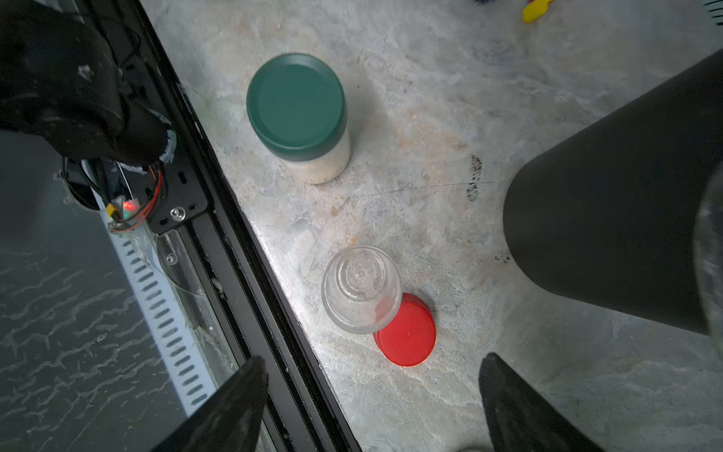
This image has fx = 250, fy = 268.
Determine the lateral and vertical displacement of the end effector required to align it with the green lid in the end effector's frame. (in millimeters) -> Left 63 millimeters, up 82 millimeters.
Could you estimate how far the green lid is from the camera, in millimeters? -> About 212 millimeters.
